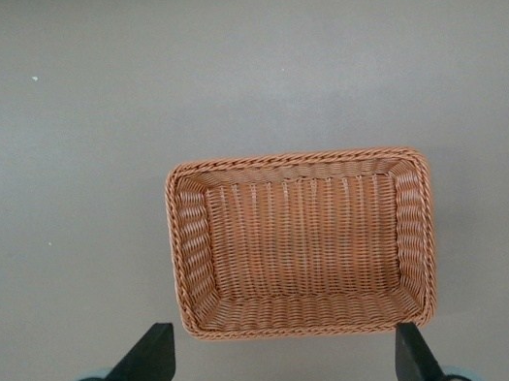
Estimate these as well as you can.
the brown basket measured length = 338 mm
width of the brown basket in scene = 233 mm
